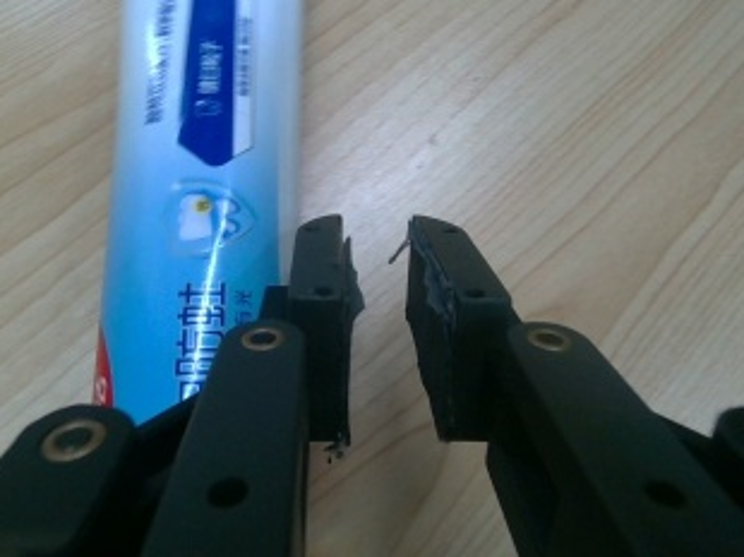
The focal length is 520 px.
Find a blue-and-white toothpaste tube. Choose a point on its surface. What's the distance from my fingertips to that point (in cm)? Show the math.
Where the fingertips would meet: pixel (389, 278), depth ≈ 11.2 cm
Blue-and-white toothpaste tube: pixel (200, 238), depth ≈ 9.9 cm
Forward = object depth - fingertip depth = 9.9 - 11.2 = -1.3 cm
Right of the fingertips ≈ -3.7 cm
Down from the fingertips ≈ -0.8 cm
Total distance = √(forward² + right² + down²) = √((-1.3)² + (-3.7)² + (-0.8)²) = 4.0 cm
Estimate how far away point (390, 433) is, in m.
0.118
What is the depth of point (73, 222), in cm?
12.8
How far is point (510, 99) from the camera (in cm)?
14.9
